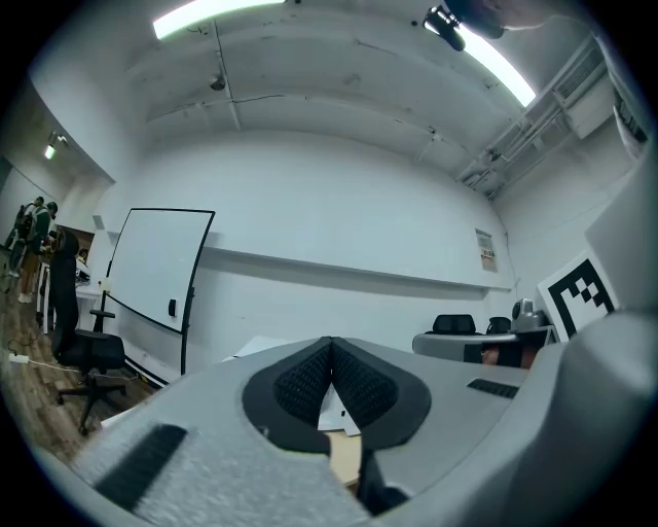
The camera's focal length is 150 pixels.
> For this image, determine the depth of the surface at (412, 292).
130.5 cm
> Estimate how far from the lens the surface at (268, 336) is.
107.3 cm
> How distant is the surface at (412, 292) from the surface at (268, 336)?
127.8 cm
